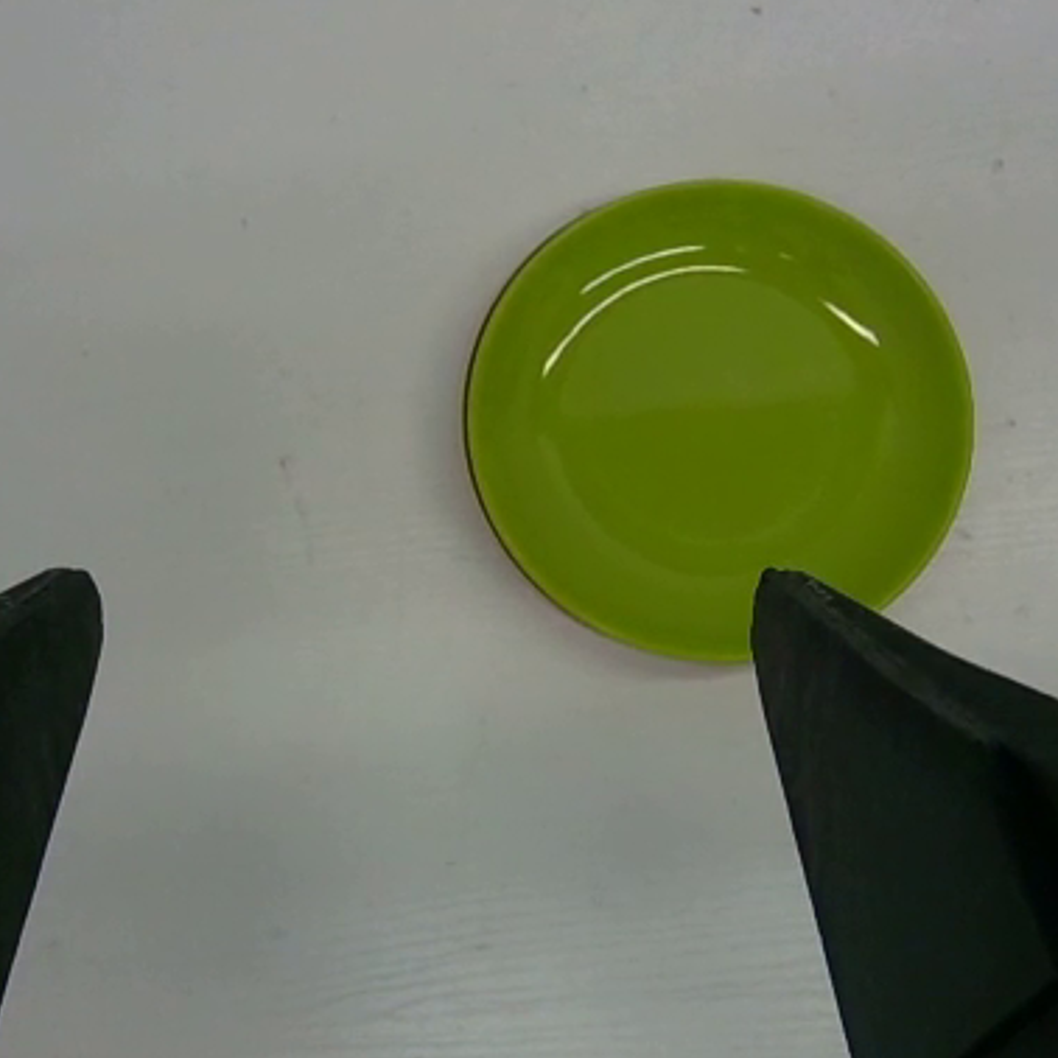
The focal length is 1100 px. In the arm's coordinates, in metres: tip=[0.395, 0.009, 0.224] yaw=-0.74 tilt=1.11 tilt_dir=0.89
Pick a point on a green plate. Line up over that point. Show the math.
Green plate: at (720, 390)
Where the gripper would land: (541, 665)
Offset right in the image ≈ 0.061 m
Offset up in the image ≈ 0.087 m
Image right, in the arm's axes = (cos(yaw), sin(yaw)) = (cos(-0.74), sin(-0.74)) = (0.738, -0.674)
Image up, in the arm's axes = (-sin(yaw), cos(yaw)) = (0.674, 0.738)
Move = offset right · image right + offset up · image up = 0.061 · (0.738, -0.674) + 0.087 · (0.674, 0.738) = (0.104, 0.023) m
Target = tip + move = (0.395, 0.009) + (0.104, 0.023) = (0.499, 0.032) m
Distance to move = √(0.104² + 0.023²) = 0.107 m
Already lined up (within 0.02 m)? 0.107 ≥ 0.02, so no
